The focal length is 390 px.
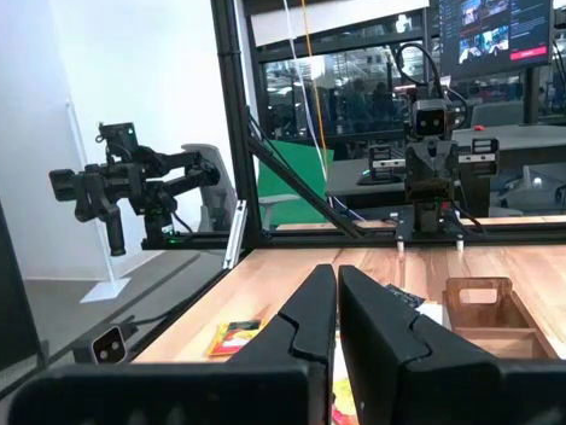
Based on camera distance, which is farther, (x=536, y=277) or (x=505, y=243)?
(x=505, y=243)

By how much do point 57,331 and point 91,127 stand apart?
1140 mm

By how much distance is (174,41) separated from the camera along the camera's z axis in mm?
2717

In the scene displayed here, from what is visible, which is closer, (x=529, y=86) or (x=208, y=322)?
(x=208, y=322)

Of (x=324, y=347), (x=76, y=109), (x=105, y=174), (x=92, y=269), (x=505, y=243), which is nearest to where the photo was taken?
(x=324, y=347)

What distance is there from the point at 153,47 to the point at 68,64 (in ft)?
1.912

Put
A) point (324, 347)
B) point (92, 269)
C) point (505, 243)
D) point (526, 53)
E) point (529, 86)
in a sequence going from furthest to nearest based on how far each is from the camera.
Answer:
point (92, 269) → point (529, 86) → point (526, 53) → point (505, 243) → point (324, 347)

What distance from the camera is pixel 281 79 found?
3057 mm

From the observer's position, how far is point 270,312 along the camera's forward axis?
1.793 feet

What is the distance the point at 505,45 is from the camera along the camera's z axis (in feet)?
5.068

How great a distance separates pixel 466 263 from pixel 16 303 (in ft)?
6.746

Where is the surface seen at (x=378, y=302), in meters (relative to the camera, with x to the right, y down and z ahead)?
(0.020, 0.019, 0.080)

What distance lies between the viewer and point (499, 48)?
1.576 meters

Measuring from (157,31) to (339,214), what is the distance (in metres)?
2.373

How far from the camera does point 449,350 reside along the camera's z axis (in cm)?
6.1

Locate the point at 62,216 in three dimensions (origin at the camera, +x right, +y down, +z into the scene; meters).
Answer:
(-1.375, 0.027, 2.515)

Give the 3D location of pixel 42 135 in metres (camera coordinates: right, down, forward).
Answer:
(-1.404, -0.449, 2.364)

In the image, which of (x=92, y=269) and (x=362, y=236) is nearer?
(x=362, y=236)

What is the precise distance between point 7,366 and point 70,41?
1.687 m

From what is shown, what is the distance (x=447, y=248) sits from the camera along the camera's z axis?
70.9 centimetres

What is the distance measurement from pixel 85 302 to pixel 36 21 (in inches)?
63.51

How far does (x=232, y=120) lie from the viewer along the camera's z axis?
2.459 feet

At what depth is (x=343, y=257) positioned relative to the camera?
0.721 meters
